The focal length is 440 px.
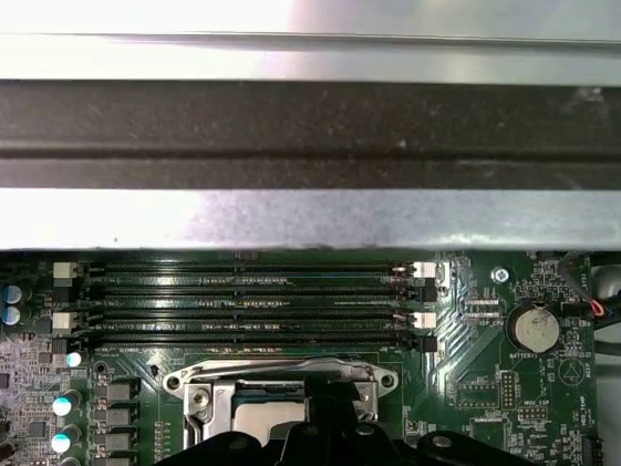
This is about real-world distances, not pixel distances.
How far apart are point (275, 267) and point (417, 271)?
0.201ft

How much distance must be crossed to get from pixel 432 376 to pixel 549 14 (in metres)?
0.197

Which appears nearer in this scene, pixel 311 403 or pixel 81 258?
pixel 311 403

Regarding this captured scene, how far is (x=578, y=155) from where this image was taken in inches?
1.94

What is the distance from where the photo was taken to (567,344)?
0.658ft

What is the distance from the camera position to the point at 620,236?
50 millimetres

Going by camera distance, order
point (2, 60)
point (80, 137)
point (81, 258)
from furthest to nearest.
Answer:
point (2, 60)
point (81, 258)
point (80, 137)

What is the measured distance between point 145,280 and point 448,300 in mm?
136

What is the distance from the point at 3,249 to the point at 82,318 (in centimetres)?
14.7

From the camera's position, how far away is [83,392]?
188 millimetres

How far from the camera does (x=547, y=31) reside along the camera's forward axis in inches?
9.09

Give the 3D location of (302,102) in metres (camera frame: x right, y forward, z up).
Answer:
(-0.001, 0.047, 0.014)

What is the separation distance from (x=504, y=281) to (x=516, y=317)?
0.053 feet

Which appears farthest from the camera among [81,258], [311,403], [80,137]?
[81,258]

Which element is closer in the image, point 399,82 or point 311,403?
point 399,82

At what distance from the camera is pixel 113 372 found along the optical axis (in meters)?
0.190

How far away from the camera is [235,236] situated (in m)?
0.048

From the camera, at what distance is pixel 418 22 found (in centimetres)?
22.9

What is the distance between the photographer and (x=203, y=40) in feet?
0.738

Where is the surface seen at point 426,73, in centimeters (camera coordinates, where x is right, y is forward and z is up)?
(6.1, 22.9, 8.4)

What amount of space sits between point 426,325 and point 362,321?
0.093 feet

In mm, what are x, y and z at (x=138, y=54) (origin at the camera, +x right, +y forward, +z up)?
(-89, 224, 93)
